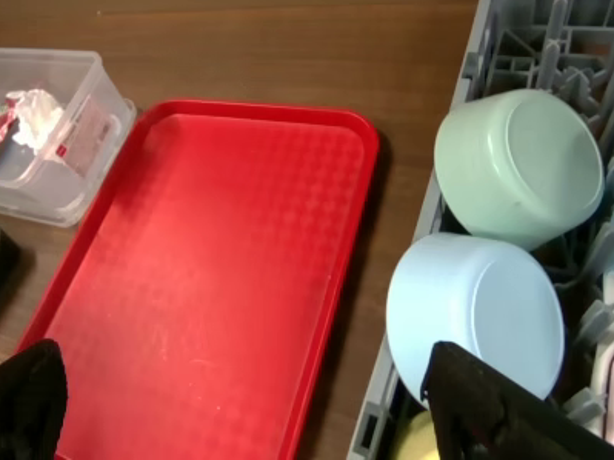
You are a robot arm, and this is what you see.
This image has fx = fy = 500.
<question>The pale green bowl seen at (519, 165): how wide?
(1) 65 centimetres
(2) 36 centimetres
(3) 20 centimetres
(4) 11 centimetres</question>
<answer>4</answer>
